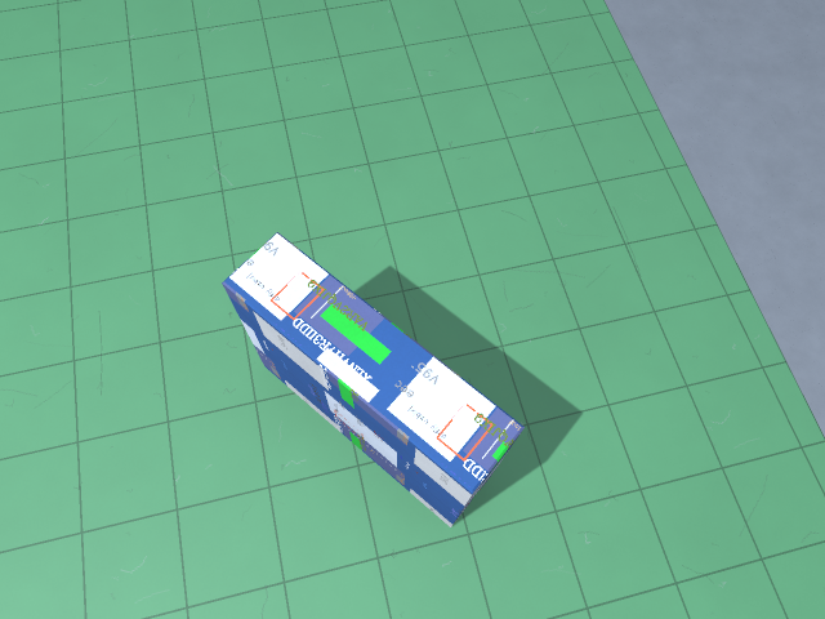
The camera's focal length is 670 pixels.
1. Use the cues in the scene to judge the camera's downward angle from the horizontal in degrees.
65
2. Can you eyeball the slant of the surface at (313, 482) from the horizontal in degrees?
0
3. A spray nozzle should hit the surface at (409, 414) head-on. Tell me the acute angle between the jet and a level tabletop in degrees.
90
